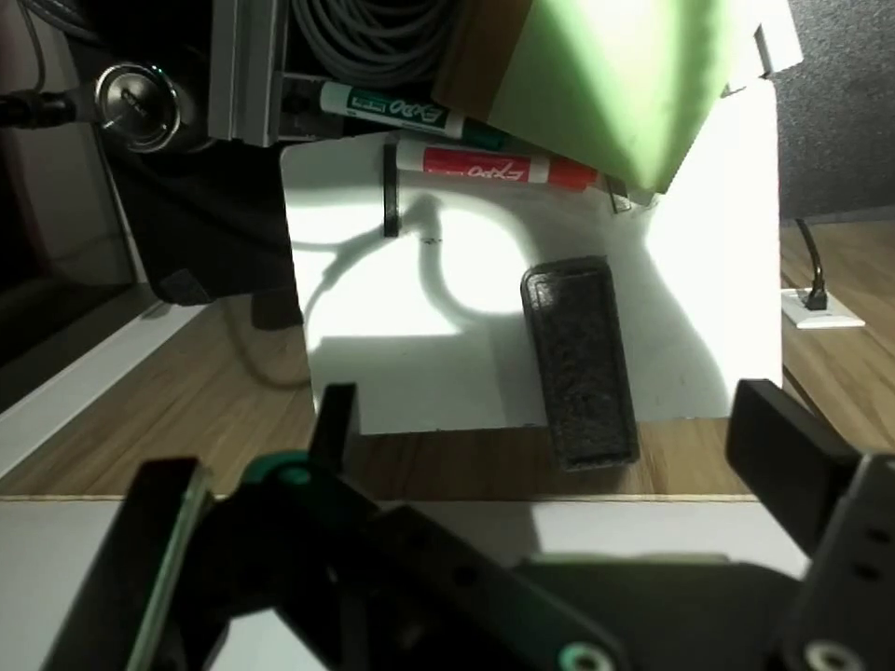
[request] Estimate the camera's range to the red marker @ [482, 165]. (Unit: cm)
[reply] 42.1 cm.
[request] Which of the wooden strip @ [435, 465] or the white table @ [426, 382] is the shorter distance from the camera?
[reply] The white table.
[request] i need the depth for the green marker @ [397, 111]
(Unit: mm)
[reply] 414 mm.
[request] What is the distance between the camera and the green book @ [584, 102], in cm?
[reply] 37.8 cm.
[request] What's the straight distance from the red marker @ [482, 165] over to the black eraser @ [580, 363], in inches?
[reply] 5.4 in.
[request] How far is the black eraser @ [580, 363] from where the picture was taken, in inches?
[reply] 16.8 in.
